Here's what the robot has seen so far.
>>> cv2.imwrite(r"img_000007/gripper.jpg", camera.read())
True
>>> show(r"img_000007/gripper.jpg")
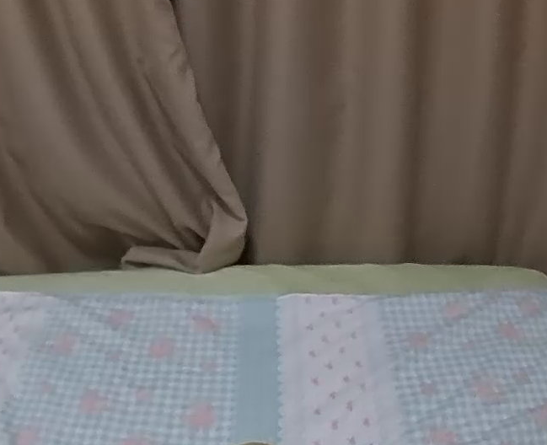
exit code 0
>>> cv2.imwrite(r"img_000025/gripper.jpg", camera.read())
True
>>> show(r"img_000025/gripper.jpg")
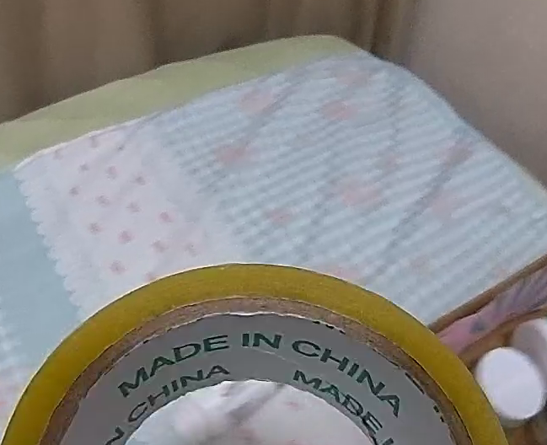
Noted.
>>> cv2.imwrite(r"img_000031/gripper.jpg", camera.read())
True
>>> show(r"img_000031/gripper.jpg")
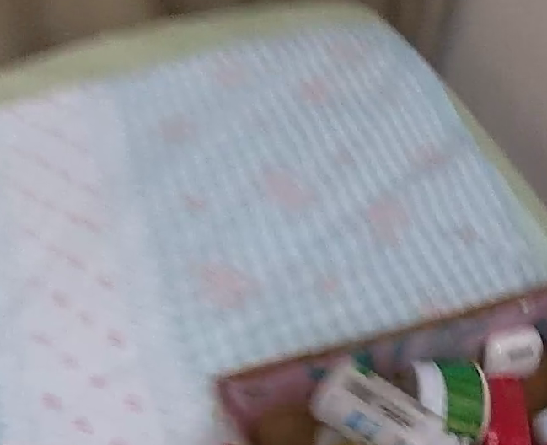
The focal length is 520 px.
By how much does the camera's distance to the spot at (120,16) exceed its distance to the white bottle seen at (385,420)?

Along the optical axis, the spot at (120,16) is offset behind the white bottle seen at (385,420) by 0.420 metres.

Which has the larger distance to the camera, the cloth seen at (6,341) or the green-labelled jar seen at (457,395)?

Out of the cloth seen at (6,341) and the green-labelled jar seen at (457,395), the one further from the camera is the cloth.

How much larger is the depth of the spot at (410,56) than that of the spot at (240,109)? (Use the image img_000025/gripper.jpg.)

Relative to the spot at (240,109), the spot at (410,56) is further back by 0.327 metres.

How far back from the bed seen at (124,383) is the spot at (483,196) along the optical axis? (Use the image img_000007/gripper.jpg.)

From the viewpoint, the spot at (483,196) is farther than the bed seen at (124,383) by approximately 0.305 metres.

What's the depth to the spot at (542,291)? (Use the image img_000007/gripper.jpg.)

The spot at (542,291) lies at roughly 0.934 metres from the camera.

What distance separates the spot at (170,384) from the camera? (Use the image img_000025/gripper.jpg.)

The range from the camera to the spot at (170,384) is 0.094 metres.

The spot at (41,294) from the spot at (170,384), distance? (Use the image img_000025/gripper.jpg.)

The spot at (170,384) lies at a distance from the spot at (41,294) of about 0.406 metres.

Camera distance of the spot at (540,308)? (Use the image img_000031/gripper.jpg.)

The spot at (540,308) lies at roughly 0.393 metres from the camera.

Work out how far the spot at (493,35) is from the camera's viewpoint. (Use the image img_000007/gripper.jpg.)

The spot at (493,35) lies at roughly 0.868 metres from the camera.

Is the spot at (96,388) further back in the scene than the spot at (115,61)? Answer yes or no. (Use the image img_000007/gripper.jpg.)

no

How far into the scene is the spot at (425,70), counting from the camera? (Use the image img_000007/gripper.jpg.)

The distance from the camera to the spot at (425,70) is 0.921 metres.

